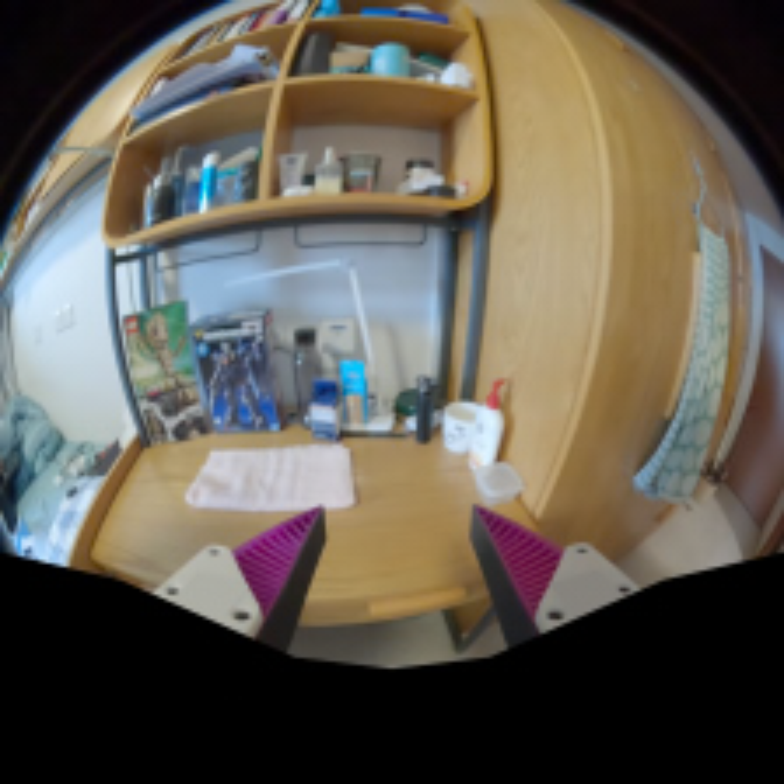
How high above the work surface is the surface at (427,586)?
0.0in
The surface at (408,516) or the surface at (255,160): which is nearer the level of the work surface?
the surface at (408,516)
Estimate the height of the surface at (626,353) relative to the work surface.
13.2in
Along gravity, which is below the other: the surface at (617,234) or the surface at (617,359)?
the surface at (617,359)
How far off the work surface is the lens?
17.3in
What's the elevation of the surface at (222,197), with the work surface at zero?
22.9in
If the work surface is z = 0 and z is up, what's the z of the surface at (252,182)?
23.6in
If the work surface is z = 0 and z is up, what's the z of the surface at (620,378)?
11.6in
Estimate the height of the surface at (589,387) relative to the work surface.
11.1in
